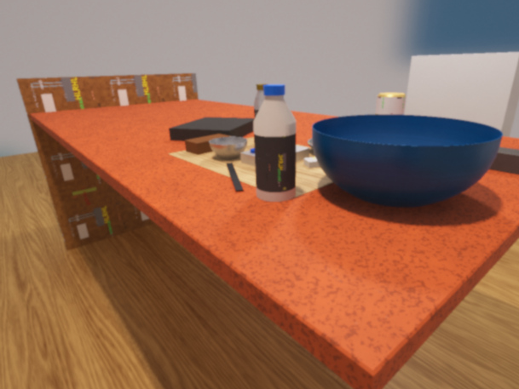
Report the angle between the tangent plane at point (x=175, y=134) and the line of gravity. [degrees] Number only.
0
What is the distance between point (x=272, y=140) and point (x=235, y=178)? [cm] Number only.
15
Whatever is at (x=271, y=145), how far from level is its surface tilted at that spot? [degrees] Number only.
90
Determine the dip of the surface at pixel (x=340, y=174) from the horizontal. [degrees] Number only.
64
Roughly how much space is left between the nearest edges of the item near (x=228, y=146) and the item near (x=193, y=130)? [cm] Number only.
10
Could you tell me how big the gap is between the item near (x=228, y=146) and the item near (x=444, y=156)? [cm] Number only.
20
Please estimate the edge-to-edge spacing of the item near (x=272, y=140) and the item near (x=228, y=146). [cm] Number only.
18
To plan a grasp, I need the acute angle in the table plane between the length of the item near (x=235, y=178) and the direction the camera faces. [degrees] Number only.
10
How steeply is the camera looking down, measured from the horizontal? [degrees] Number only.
22
